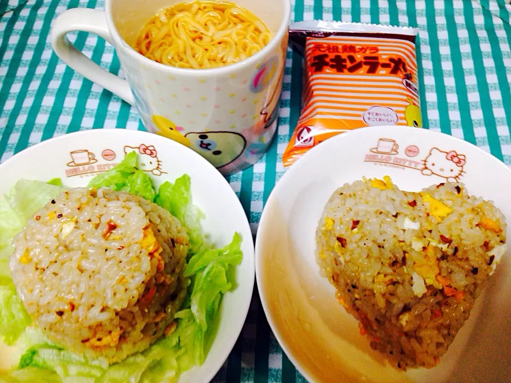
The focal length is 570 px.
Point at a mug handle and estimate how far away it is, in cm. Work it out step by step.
Location: (80, 59)
Opposite edges: (63, 12), (132, 105)
Size in pixels = sqrt((132 - 63)^2 + (105 - 12)^2) = 116 px
Physical size: about 7.0 cm
Depth = focal length * physical size / size in pixels = 570 * 7.0 / 116 = 34.4 cm
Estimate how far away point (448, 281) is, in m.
0.319
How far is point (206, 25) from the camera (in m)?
0.362
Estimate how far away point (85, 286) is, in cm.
30.3
